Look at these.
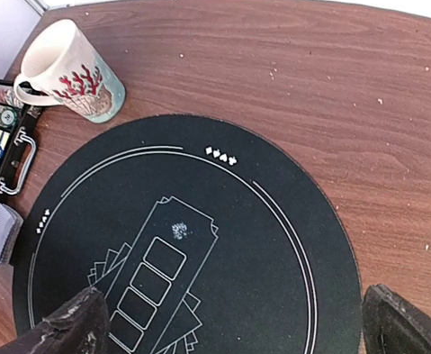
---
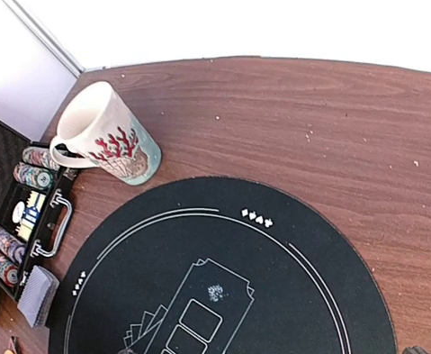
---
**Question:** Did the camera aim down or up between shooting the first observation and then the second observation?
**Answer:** Up

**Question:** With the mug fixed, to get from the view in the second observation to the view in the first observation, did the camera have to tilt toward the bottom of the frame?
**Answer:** Yes

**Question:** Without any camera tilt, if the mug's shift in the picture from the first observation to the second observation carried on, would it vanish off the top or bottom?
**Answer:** Bottom

